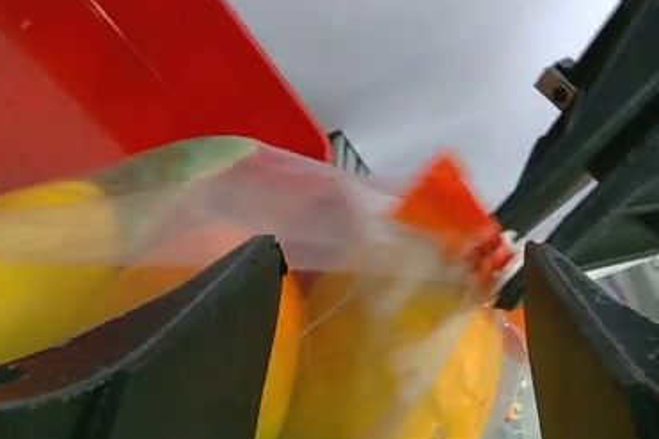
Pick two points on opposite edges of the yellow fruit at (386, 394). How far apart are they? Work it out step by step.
Actual size ≈ 5.2 cm
Opposite edges: (299, 379), (490, 414)
Apparent size = sqrt((490 - 299)^2 + (414 - 379)^2) = 194 px
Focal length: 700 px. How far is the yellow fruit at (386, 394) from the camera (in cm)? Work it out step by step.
Depth = focal length * actual size / apparent size = 700 * 5.2 / 194 = 18.8 cm
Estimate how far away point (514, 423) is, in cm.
105.5
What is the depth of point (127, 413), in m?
0.075
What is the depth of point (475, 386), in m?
0.183
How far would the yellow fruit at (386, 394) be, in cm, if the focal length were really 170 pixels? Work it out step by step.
Depth = focal length * actual size / apparent size = 170 * 5.2 / 194 = 4.6 cm
